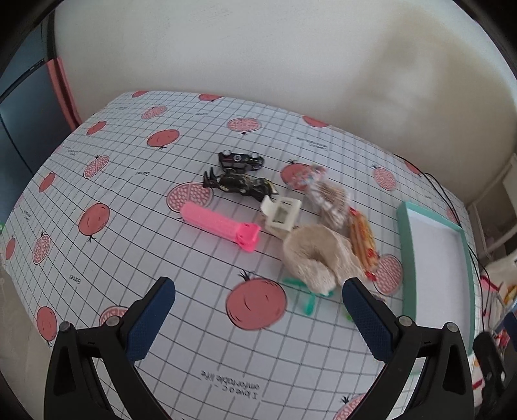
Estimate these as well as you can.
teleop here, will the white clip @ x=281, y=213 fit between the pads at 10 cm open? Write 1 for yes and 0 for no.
1
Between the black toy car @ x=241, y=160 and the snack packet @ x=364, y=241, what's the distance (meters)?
0.217
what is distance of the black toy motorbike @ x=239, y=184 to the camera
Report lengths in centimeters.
27.5
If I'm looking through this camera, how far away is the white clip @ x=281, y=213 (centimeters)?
26.0
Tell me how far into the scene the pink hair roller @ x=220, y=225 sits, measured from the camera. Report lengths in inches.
9.7
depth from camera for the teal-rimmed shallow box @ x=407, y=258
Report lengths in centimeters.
24.7
